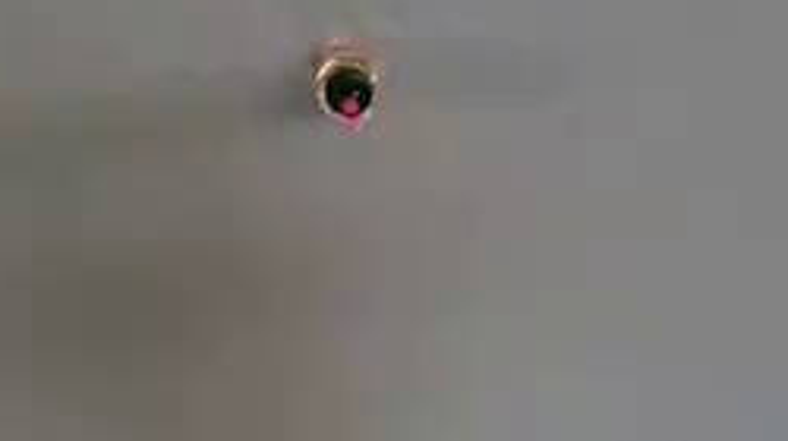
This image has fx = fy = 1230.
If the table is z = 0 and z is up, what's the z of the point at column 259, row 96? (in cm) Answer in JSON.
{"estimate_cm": 0.0}

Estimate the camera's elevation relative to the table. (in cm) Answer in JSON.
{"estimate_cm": 66.0}

